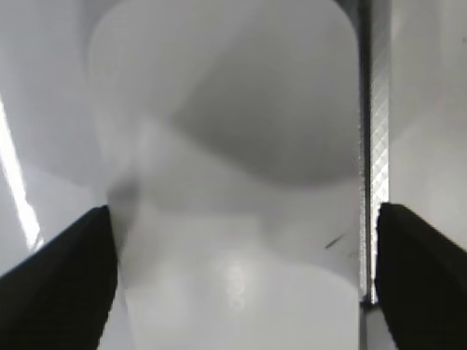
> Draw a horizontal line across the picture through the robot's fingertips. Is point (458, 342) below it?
yes
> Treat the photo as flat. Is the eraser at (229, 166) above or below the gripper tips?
above
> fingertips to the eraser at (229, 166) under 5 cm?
yes
